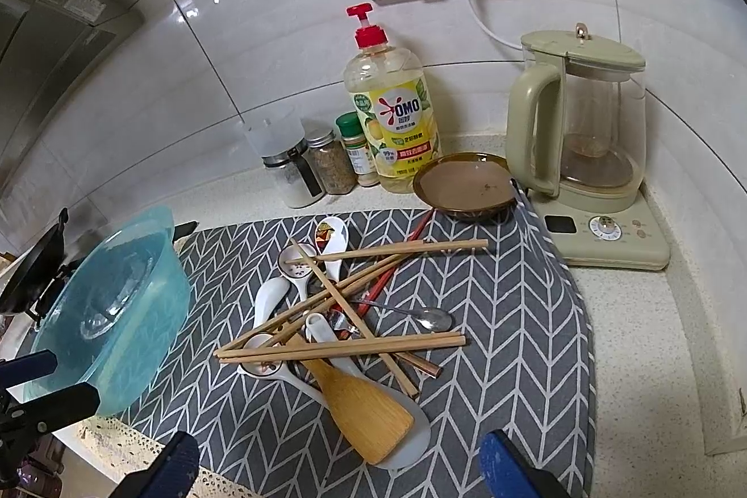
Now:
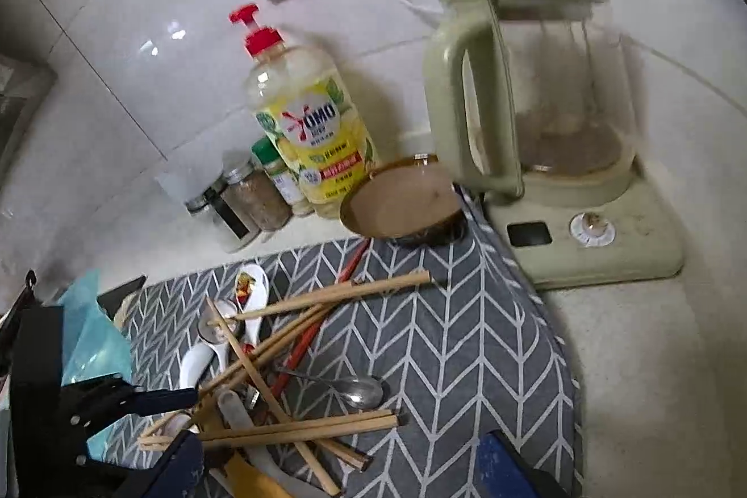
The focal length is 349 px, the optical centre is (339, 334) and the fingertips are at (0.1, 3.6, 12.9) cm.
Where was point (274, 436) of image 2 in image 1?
[361, 348]
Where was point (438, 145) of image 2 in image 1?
[509, 151]
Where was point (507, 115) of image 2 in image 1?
[558, 138]
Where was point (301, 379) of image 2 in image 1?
[379, 309]
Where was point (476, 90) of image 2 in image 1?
[538, 116]
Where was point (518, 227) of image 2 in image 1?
[552, 218]
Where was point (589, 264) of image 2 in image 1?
[600, 252]
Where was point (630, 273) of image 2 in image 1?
[629, 263]
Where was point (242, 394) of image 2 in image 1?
[326, 317]
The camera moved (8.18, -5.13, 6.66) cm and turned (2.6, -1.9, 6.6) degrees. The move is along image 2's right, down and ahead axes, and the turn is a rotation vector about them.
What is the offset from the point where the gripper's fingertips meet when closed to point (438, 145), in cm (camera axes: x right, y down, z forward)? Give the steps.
Match in image 1: (509, 151)
Lens distortion: too large to triangulate
Estimated depth ≈ 20.0 cm
Right of the camera ≈ 6.6 cm
Down from the camera ≈ -12.5 cm
Offset = (right, down, depth) - fingertips = (6.6, -12.5, 20.0) - (0.1, 3.6, 12.9) = (6.5, -16.1, 7.1) cm
Between the fingers? no
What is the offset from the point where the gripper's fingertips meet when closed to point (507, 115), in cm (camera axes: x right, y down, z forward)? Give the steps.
Match in image 1: (558, 138)
Lens distortion: too large to triangulate
Estimated depth ≈ 18.3 cm
Right of the camera ≈ 11.5 cm
Down from the camera ≈ -15.0 cm
Offset = (right, down, depth) - fingertips = (11.5, -15.0, 18.3) - (0.1, 3.6, 12.9) = (11.4, -18.6, 5.4) cm
Between the fingers? no
